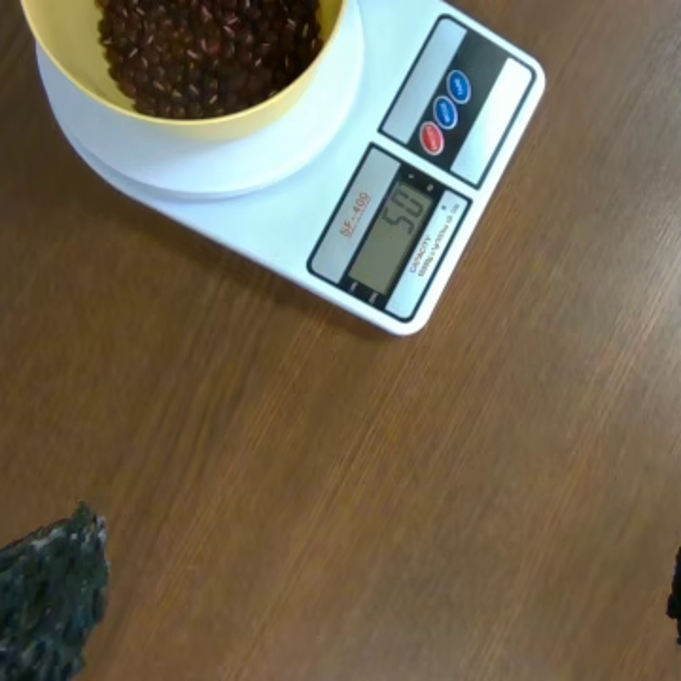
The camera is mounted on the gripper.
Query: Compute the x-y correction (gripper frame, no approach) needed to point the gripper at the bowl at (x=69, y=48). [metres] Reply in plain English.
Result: The in-plane displacement from the gripper axis to the bowl at (x=69, y=48) amounts to 0.13m left and 0.07m up.
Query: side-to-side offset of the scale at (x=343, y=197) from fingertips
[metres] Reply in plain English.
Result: I need to move sideways to line up with the scale at (x=343, y=197), and the move is 0.03m left.
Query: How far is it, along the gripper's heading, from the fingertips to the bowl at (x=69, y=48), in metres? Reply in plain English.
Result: The forward distance from the fingertips along the gripper's axis to the bowl at (x=69, y=48) is 0.19m.
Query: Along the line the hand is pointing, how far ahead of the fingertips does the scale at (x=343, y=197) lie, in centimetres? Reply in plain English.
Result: The forward offset of the scale at (x=343, y=197) from the gripper's fingertips along the tool axis is 21cm.
